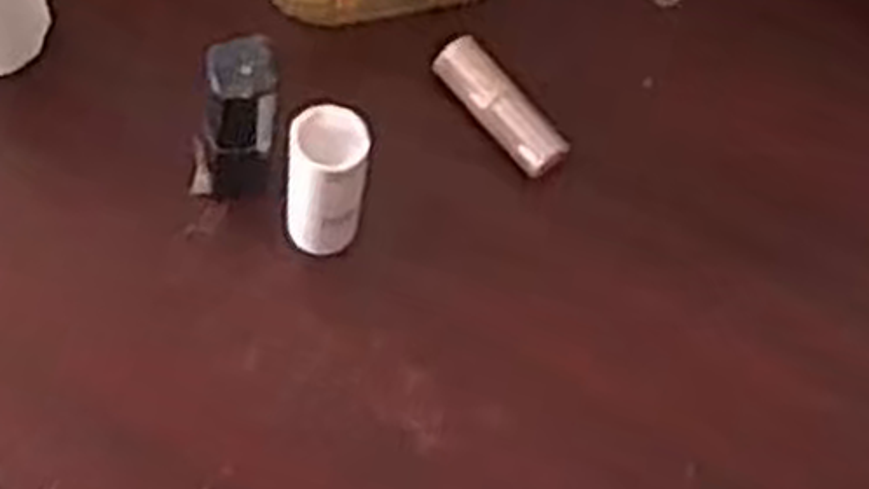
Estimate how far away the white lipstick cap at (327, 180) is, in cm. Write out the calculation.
Edges: (330, 103), (324, 258)
Real span ≈ 4.8 cm
Apparent span = √((330 − 324)² + (258 − 103)²) = 155 px
Focal length ≈ 1380 px
Depth = focal length × real span ÷ apparent span = 1380 × 4.8 ÷ 155 = 42.7 cm
